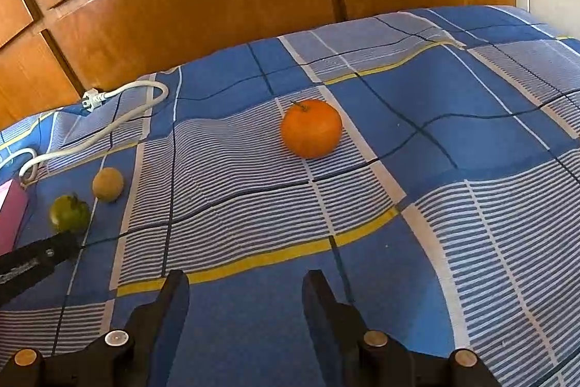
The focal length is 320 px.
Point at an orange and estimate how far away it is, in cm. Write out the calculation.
Pixel: (310, 127)
Endpoints: (280, 129), (341, 129)
Apparent size = 341 - 280 = 61 px
True size: about 3.8 cm
Depth = focal length * true size / apparent size = 320 * 3.8 / 61 = 19.9 cm
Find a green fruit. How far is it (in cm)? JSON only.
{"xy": [70, 213], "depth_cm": 20.4}
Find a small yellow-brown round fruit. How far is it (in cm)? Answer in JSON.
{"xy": [107, 185], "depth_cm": 23.3}
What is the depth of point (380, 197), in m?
0.159
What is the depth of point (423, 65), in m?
0.225
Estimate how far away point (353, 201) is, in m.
0.166
